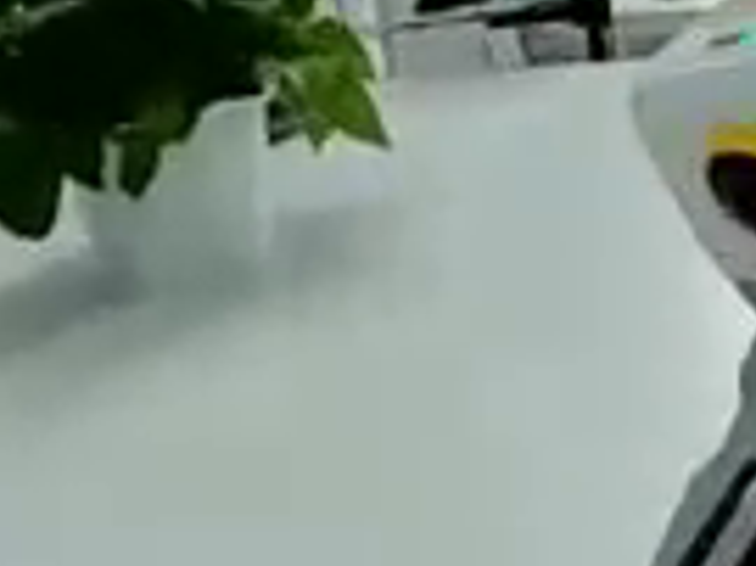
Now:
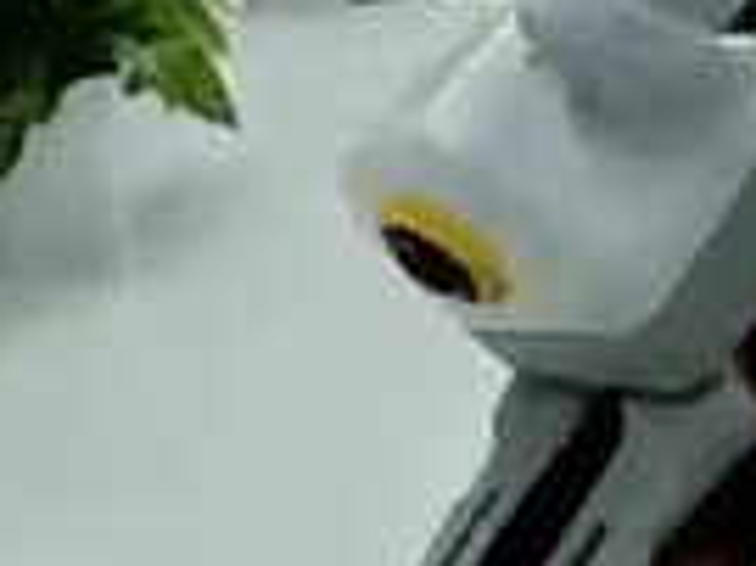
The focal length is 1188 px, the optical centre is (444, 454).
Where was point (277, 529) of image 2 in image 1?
[429, 540]
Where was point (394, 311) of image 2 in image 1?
[555, 332]
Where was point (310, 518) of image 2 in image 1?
[467, 529]
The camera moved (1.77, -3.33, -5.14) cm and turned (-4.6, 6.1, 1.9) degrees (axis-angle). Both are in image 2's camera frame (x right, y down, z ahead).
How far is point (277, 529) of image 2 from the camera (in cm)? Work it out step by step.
Same point in image 1: (429, 540)
Lens distortion: small
Without the rotation = (429, 540) rotated by (4.6, -6.1, -1.9) degrees = (303, 447)
Parallax in y = 447 - 529 = -82 px
Pixels from centre = 447 - 454 = -7 px
Depth = (focal length × move down - pixels from centre × move ahead) / parallax = (1188 × (-3.33) - (-7) × (-5.14)) / (-82) = (-3956.04 - 35.98) / (-82) = -3992.02 / (-82) = 48.7 cm
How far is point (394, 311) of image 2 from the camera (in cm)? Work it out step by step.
Same point in image 1: (555, 332)
Lens distortion: small
Without the rotation = (555, 332) rotated by (4.6, -6.1, -1.9) degrees = (423, 234)
Parallax in y = 234 - 311 = -77 px
Pixels from centre = 234 - 454 = -220 px
Depth = (focal length × move down - pixels from centre × move ahead) / parallax = (1188 × (-3.33) - (-220) × (-5.14)) / (-77) = (-3956.04 - 1130.8) / (-77) = -5086.84 / (-77) = 66.1 cm
